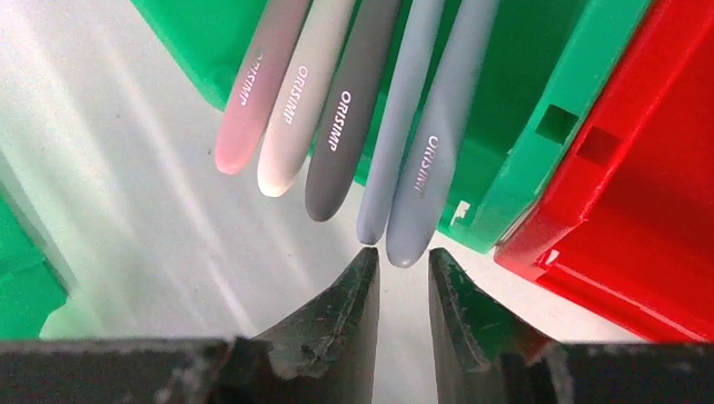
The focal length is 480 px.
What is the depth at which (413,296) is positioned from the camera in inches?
8.24

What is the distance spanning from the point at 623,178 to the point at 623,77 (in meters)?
0.09

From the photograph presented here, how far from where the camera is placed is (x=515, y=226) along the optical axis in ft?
0.40

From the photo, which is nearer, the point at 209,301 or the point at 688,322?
the point at 688,322

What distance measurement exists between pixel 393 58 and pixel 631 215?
0.327ft

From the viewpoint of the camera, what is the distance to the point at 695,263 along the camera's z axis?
0.15 metres

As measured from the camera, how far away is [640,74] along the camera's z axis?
0.09 meters

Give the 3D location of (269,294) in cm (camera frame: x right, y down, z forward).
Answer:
(-4.2, 4.6, 24.1)

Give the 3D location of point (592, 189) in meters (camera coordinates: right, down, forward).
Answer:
(0.049, -0.003, 0.095)

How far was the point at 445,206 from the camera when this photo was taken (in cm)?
14.6

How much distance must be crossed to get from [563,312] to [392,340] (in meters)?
0.08

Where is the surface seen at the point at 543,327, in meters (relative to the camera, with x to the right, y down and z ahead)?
(0.076, 0.051, 0.189)

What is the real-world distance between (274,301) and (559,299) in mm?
135

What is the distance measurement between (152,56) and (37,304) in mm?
162

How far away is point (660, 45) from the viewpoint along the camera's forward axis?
82mm

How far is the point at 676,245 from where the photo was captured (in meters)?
0.16

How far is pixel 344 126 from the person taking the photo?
14.6 centimetres

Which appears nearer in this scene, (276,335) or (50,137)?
(276,335)

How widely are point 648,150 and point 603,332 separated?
2.90 inches

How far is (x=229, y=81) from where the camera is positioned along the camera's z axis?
0.17m

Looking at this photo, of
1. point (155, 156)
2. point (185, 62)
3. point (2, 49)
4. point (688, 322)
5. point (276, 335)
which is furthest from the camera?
point (2, 49)

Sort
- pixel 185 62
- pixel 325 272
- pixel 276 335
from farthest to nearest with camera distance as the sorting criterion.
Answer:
pixel 325 272 > pixel 185 62 > pixel 276 335

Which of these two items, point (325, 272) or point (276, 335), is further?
point (325, 272)
